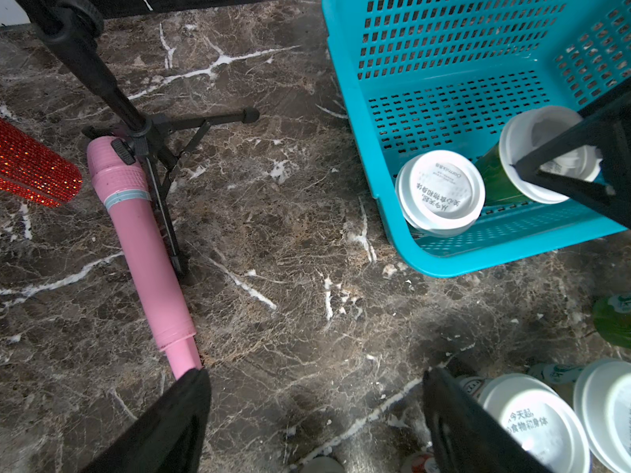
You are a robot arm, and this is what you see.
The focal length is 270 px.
Relative to my fingertips, how far to the side is the cup at <536, 125>? No need to be exact.
right 7 in
Relative to my fingertips, how far to the side is the basket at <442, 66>? No need to be exact.
right 6 in
Relative to my fingertips, how far to the side is the black tripod stand at <68, 23>? No need to be exact.
left 5 in
Vertical misalignment, gripper frame, to the black tripod stand at <68, 23>: how much and which way? No need to be exact.
up 5 in
